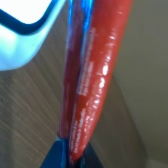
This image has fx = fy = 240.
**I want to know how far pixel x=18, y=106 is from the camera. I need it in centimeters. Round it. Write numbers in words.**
twenty-two centimetres

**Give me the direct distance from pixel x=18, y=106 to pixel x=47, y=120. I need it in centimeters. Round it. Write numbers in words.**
five centimetres

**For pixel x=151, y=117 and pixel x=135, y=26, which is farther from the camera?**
pixel x=151, y=117

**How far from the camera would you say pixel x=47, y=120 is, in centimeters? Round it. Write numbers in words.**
twenty-six centimetres

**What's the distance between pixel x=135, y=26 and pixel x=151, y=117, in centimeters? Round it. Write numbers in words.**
twenty-five centimetres

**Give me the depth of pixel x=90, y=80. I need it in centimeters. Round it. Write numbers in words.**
seven centimetres

